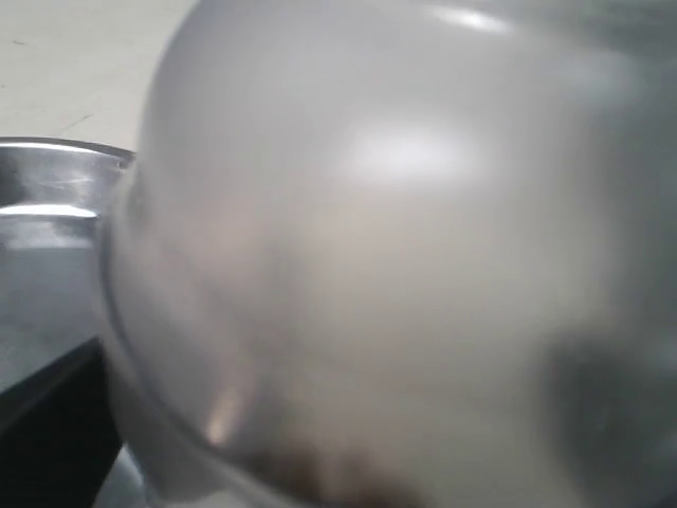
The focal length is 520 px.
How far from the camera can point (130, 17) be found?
0.528 meters

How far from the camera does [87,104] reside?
38.0 cm

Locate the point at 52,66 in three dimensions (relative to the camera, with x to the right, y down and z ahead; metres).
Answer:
(-0.225, -0.130, 0.417)

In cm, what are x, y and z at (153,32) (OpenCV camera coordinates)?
(-17.7, -19.2, 50.8)

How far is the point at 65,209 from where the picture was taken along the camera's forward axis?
280 mm

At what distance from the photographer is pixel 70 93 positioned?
38.7 centimetres

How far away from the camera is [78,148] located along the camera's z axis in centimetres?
27.8

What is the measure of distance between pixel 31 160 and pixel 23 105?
117mm

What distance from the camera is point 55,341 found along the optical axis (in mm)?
218

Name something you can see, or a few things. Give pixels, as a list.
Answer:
- blurred bottle [402,265]

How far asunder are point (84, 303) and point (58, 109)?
0.629 feet

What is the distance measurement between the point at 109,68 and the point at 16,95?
3.18 inches

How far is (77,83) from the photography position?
402 mm

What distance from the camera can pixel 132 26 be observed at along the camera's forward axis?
50.8 cm
